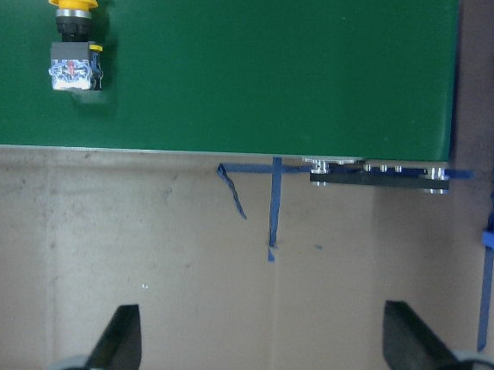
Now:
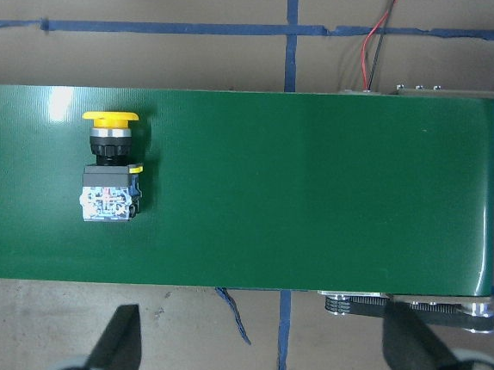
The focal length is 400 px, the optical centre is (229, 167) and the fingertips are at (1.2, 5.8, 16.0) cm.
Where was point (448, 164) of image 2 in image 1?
[414, 48]
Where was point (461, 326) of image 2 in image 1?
[422, 187]
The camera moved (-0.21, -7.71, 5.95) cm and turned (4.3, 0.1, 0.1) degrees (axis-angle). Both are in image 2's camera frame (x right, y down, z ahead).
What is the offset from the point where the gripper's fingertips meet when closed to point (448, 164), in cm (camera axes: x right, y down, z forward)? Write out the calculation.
Match in image 1: (414, 48)
Lens distortion: small
Without the rotation = (414, 48) rotated by (-4.3, -0.1, -0.1) degrees = (409, 80)
Disparity in y = 80 - 164 = -84 px
Pixels from centre = 80 - 167 = -87 px
Depth = (focal length · move down - pixels from centre · move ahead) / disparity = (400 · (-7.71) - (-87) · 5.95) / (-84) = (-3084 - (-517.65)) / (-84) = -2566.35 / (-84) = 30.6 cm
Right of the camera = (x - centre x) · depth / focal length = (448 - 229) · 30.6 / 400 = 16.8 cm
Down from the camera = (y - centre y) · depth / focal length = (164 - 167) · 30.6 / 400 = -0.2 cm
From the fingertips = (right, down, depth) - fingertips = (16.8, -0.2, 30.6) - (1.2, 5.8, 16.0) = (15.6, -6.0, 14.6) cm
Would the fingertips close on that exact spot? no
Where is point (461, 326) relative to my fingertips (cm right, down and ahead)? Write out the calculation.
Match in image 1: (422, 187)
Lens distortion: small
Without the rotation = (422, 187) rotated by (-4.3, -0.1, -0.1) degrees = (422, 217)
Disparity in y = 217 - 326 = -109 px
Pixels from centre = 217 - 167 = 50 px
Depth = (focal length · move down - pixels from centre · move ahead) / disparity = (400 · (-7.71) - 50 · 5.95) / (-109) = (-3084 - 297.5) / (-109) = -3381.5 / (-109) = 31.0 cm
Right of the camera = (x - centre x) · depth / focal length = (461 - 229) · 31.0 / 400 = 18.0 cm
Down from the camera = (y - centre y) · depth / focal length = (326 - 167) · 31.0 / 400 = 12.3 cm
From the fingertips = (right, down, depth) - fingertips = (18.0, 12.3, 31.0) - (1.2, 5.8, 16.0) = (16.8, 6.5, 15.0) cm
Would the fingertips close on that exact spot? no
